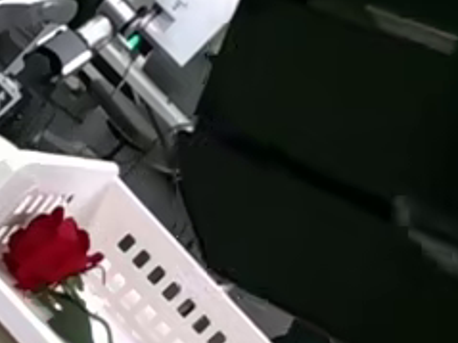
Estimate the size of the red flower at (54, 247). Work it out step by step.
True span ≈ 7.9 cm
Endpoints: (8, 271), (85, 232)
Apparent span = √((85 − 8)² + (271 − 232)²) = 86 px
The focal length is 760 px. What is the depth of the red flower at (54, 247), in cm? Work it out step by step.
Depth = focal length × true span ÷ apparent span = 760 × 7.9 ÷ 86 = 69.8 cm
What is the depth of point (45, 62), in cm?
195.8
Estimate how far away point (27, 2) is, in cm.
204.8
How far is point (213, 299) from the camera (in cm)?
84.8
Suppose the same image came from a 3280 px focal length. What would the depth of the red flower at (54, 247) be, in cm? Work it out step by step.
Depth = focal length × true span ÷ apparent span = 3280 × 7.9 ÷ 86 = 301.3 cm
